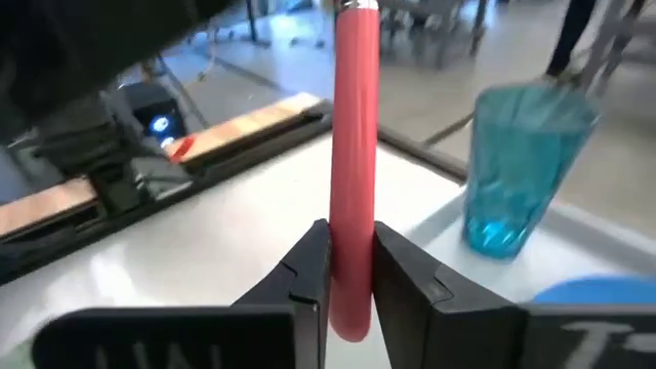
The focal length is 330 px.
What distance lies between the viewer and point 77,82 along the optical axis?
0.317ft

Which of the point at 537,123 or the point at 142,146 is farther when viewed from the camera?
the point at 142,146

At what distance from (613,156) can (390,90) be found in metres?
1.48

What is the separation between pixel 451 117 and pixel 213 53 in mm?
2880

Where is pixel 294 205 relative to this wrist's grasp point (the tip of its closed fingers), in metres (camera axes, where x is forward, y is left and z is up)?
(0.317, 0.050, -0.012)

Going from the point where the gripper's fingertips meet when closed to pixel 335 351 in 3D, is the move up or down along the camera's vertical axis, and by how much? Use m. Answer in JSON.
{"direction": "down", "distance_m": 0.122}

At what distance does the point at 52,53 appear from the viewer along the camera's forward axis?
91 millimetres

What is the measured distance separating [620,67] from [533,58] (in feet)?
2.11

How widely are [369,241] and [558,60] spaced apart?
3.02 metres

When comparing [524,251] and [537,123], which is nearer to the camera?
[537,123]

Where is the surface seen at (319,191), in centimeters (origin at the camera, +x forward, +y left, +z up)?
(44.6, 0.9, -1.3)

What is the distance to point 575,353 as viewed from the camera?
0.118ft

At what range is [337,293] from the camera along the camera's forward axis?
0.305 feet

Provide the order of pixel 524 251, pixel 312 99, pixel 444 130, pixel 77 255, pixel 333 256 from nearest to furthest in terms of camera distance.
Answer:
1. pixel 333 256
2. pixel 524 251
3. pixel 77 255
4. pixel 312 99
5. pixel 444 130

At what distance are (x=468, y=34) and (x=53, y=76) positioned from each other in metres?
3.51

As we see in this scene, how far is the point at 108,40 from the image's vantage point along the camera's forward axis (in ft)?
0.30

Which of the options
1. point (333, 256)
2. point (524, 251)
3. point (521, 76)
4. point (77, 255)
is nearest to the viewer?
point (333, 256)

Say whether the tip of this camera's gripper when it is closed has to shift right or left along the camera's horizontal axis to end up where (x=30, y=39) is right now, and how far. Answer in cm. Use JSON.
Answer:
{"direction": "left", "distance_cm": 9.0}

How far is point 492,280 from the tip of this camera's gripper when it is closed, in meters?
0.27

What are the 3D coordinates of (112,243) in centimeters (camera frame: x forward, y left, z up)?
(39.5, 25.6, -7.4)

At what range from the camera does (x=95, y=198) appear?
1.429ft

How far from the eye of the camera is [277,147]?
52.6cm

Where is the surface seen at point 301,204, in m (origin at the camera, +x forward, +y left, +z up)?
(0.427, 0.031, -0.029)

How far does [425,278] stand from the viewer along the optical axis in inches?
2.63

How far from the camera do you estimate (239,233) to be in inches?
15.51

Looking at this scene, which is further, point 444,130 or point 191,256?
point 444,130

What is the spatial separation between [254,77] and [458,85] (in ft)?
5.94
